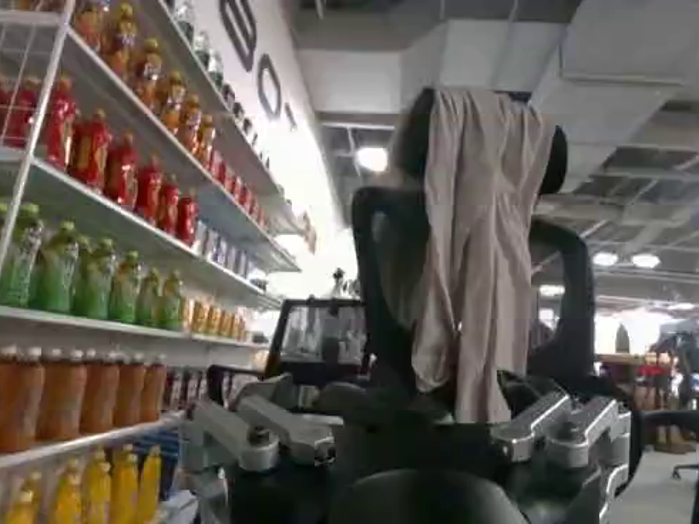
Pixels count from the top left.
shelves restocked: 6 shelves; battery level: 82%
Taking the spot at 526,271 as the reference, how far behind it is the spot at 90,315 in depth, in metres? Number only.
0.297

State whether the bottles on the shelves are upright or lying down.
The bottles are standing upright.

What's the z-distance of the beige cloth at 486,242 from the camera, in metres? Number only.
0.458

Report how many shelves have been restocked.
6 shelves have been restocked.

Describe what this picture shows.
A gripper is in the foreground of an indoor space with shelves of colourful bottled drinks on the left, a black chair with a beige cloth over it in the middle, and ceiling lights and ducts above.

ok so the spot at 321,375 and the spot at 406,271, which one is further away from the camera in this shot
spot at 321,375

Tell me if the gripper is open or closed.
The gripper looks open, with its two metal jaws spread apart.

